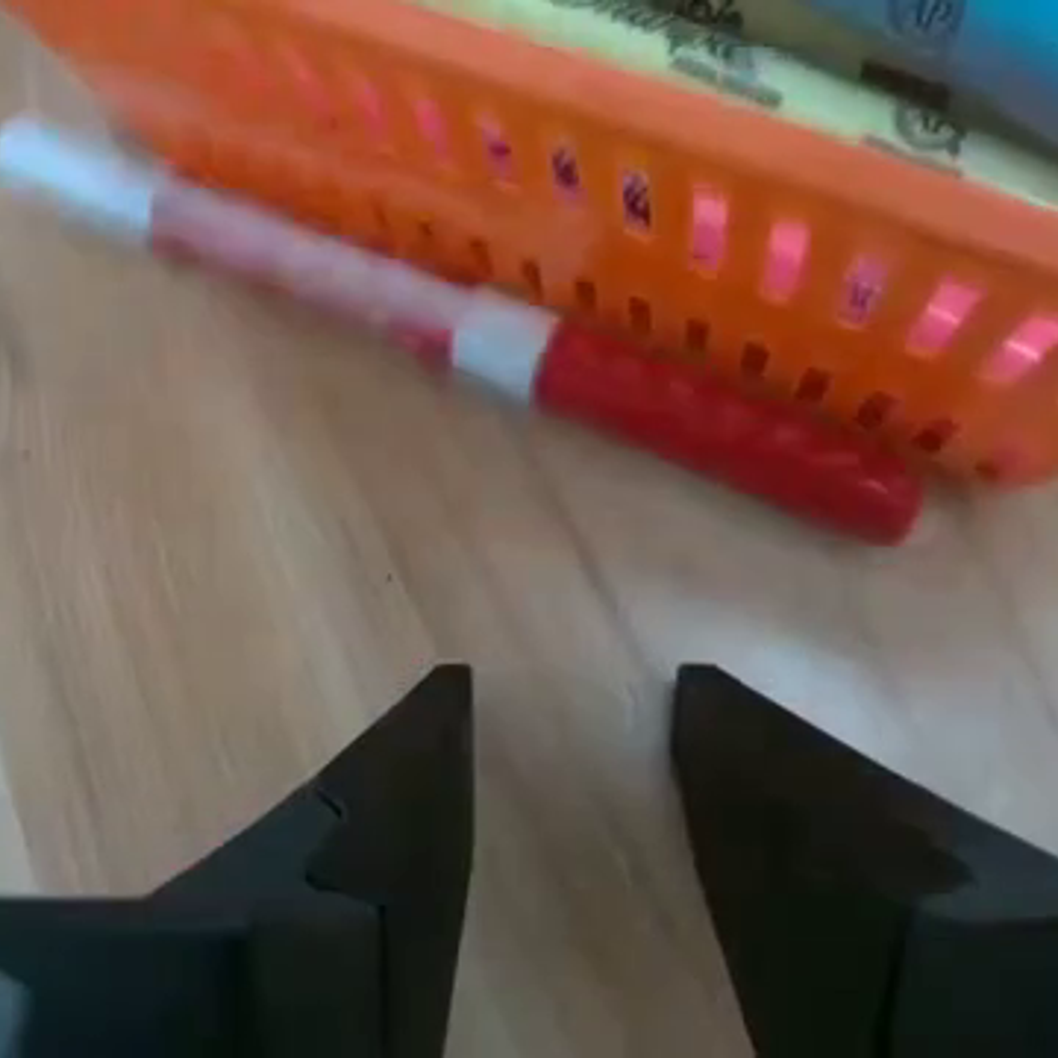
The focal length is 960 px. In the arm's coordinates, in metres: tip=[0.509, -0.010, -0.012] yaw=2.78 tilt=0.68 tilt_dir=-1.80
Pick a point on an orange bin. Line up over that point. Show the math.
Orange bin: pixel (777, 268)
Where the gripper would land: (577, 699)
Error right in the picture ~ 0.019 m
Error up in the picture ~ 0.032 m
Picture right, in the arm's axes = (cos(yaw), sin(yaw)) = (cos(2.78), sin(2.78)) = (-0.935, 0.354)
Picture up, in the arm's axes = (-sin(yaw), cos(yaw)) = (-0.354, -0.935)
Move = error right * picture right + error up * picture up = 0.019 * (-0.935, 0.354) + 0.032 * (-0.354, -0.935) = (-0.029, -0.023) m
Target = tip + move = (0.509, -0.010) + (-0.029, -0.023) = (0.480, -0.033) m
Length of the move = sqrt((-0.029)**2 + (-0.023)**2) = 0.037 m
Lined up before the move (within 0.02 m)? 0.037 >= 0.02, so no
